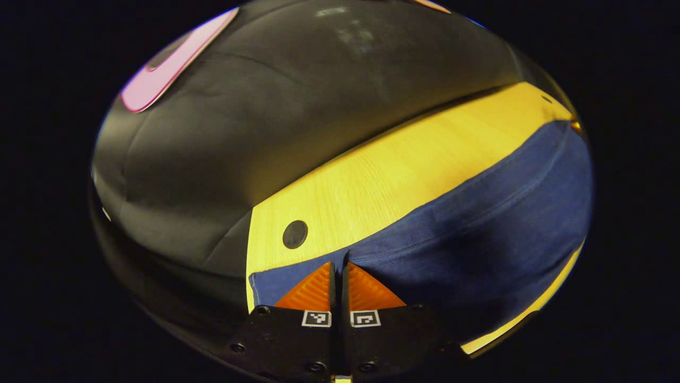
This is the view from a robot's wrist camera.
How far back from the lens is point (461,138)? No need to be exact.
Around 20 cm.
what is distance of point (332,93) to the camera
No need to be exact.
19 cm, roughly.
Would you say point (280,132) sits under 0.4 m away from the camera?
yes
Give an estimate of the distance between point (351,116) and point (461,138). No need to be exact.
Roughly 18 cm in a straight line.
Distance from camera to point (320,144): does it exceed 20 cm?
yes
